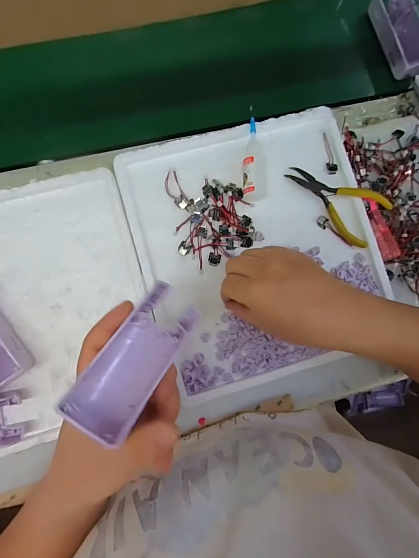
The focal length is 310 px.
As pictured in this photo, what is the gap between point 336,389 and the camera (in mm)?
350

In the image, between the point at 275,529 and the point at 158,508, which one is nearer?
the point at 275,529

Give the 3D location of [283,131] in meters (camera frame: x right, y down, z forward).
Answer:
(0.083, -0.166, 0.347)

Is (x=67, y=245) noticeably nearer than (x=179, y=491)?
No

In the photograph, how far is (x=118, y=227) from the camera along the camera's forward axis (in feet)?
1.049

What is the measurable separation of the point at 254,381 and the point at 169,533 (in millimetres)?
147

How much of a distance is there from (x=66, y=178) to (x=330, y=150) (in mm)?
292

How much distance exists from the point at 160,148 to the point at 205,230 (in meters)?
0.101

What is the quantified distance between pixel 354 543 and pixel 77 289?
0.988 feet

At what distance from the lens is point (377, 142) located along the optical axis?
1.224ft

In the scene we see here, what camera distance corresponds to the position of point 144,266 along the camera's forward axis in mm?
321

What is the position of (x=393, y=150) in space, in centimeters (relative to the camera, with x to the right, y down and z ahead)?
(22.5, -15.7, 37.7)

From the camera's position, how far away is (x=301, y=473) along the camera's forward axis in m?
0.220

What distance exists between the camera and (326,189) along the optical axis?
340 millimetres

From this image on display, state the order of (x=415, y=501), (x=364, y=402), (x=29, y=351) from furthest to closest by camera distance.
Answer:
(x=364, y=402) > (x=29, y=351) > (x=415, y=501)

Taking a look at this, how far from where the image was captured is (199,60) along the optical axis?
374mm

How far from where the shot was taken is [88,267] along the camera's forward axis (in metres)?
0.321

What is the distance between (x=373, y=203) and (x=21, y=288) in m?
0.386

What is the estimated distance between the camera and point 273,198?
0.338 metres

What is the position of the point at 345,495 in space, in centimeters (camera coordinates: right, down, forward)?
(9.3, 14.8, 21.1)

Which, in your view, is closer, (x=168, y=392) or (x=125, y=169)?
(x=168, y=392)

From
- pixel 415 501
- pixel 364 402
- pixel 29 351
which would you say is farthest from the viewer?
pixel 364 402

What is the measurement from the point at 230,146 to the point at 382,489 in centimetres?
33.4
